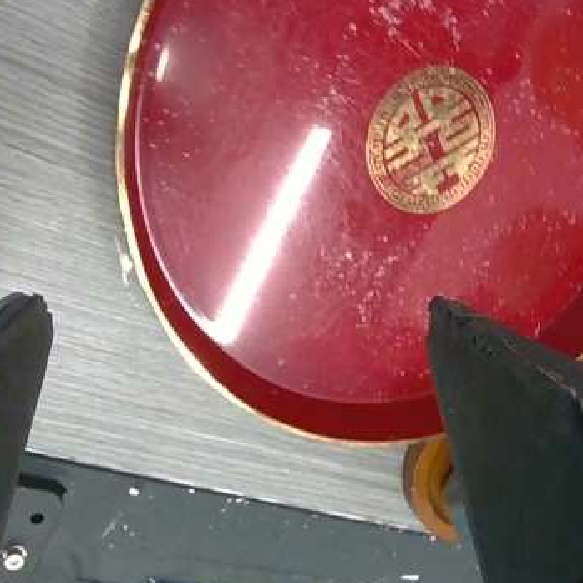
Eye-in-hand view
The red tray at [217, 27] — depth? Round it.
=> Close to 27 cm.
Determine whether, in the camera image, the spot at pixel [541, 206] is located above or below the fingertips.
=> The spot at pixel [541, 206] appears above the fingertips in the camera image.
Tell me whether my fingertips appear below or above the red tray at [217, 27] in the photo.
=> The fingertips appear below the red tray at [217, 27] in the photo.
